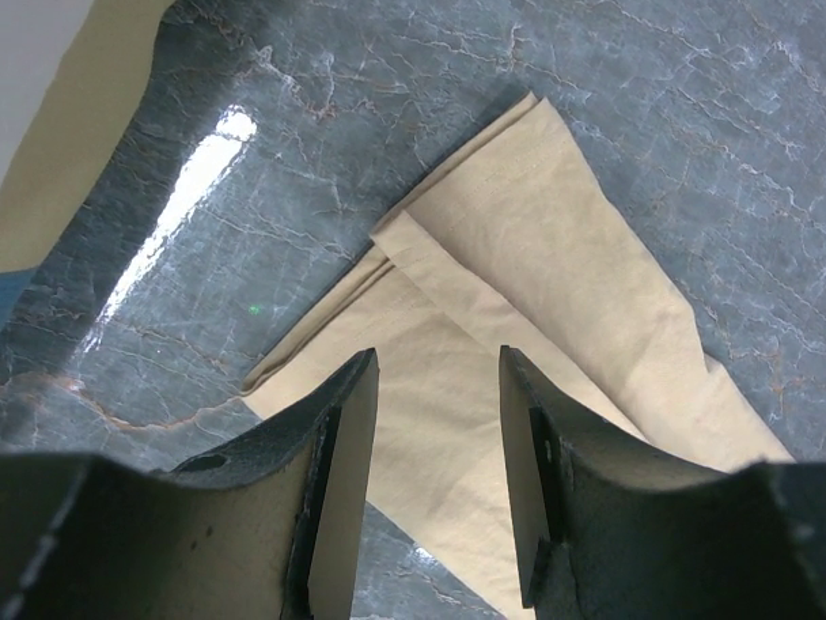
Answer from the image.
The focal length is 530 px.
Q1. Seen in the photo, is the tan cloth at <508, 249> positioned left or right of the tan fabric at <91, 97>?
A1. right

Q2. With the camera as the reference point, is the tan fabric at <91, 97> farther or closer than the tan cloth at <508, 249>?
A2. closer

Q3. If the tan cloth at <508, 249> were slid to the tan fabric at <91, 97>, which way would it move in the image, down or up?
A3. up

